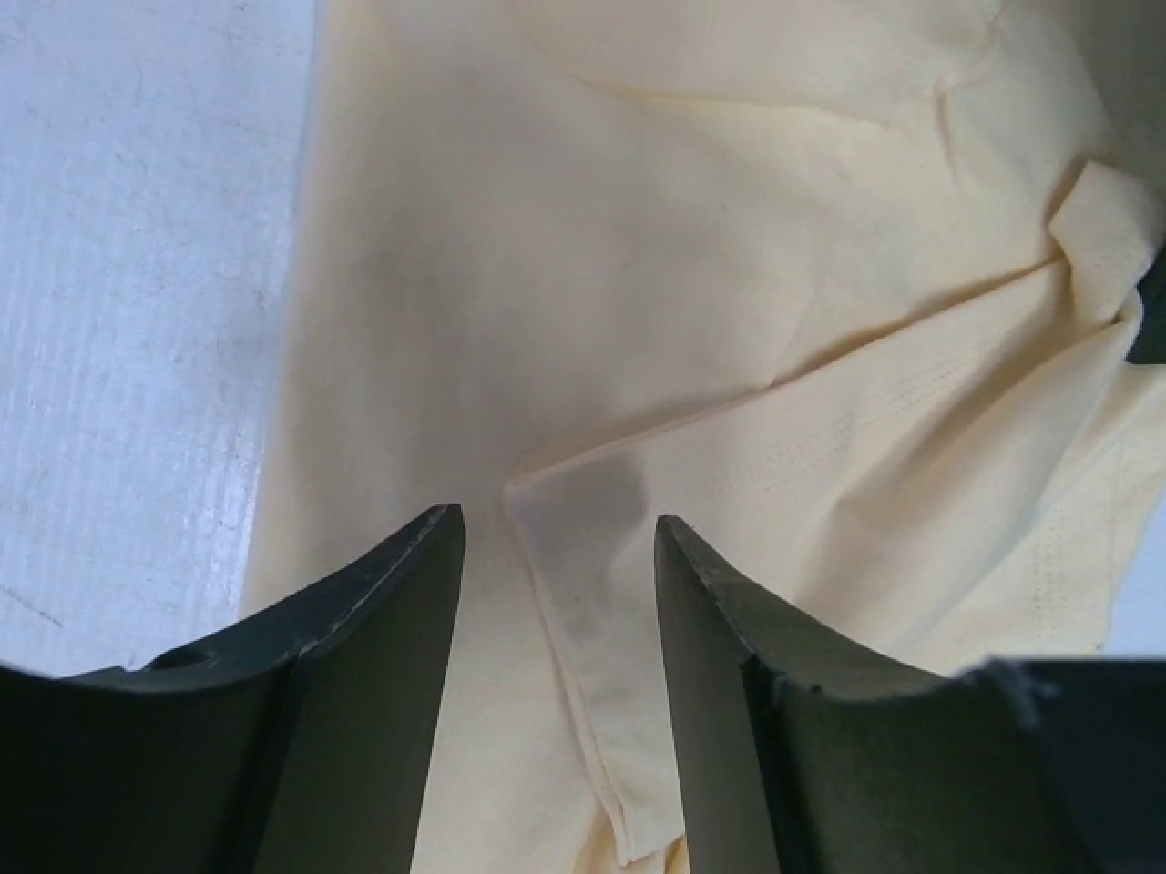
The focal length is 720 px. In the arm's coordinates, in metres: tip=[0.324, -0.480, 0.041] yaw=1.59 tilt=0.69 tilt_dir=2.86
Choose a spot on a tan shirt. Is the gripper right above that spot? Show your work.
Tan shirt: pixel (602, 603)
Going straight down, the gripper lands at: (539, 499)
Offset right in the picture ≈ 0.016 m
Offset up in the picture ≈ -0.029 m
Picture right, in the arm's axes = (cos(yaw), sin(yaw)) = (cos(1.59), sin(1.59)) = (-0.019, 1.000)
Picture up, in the arm's axes = (-sin(yaw), cos(yaw)) = (-1.000, -0.019)
Move = offset right × picture right + offset up × picture up = 0.016 × (-0.019, 1.000) + (-0.029) × (-1.000, -0.019) = (0.029, 0.017) m
Target = tip + move = (0.324, -0.480) + (0.029, 0.017) = (0.353, -0.463) m
Distance to move = √(0.029² + 0.017²) = 0.034 m
Lined up (within 0.02 m)? 0.034 ≥ 0.02, so no
